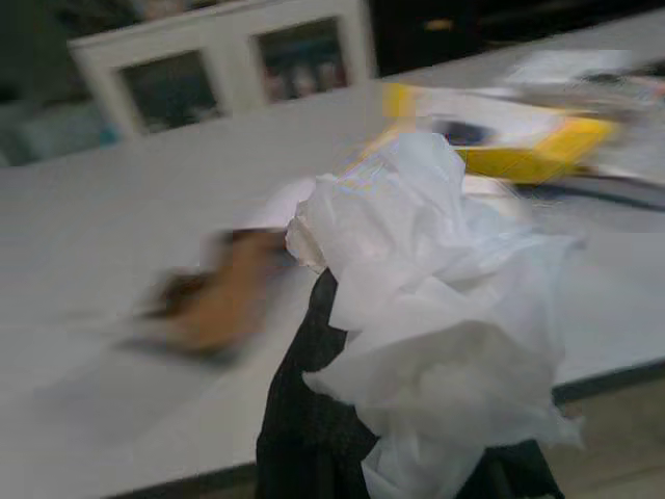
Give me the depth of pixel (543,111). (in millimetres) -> 352 mm
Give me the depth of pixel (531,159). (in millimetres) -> 299 mm
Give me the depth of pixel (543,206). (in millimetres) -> 309 mm
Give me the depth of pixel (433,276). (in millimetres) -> 65 mm
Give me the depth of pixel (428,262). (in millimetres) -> 66 mm
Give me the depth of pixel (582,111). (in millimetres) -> 375 mm
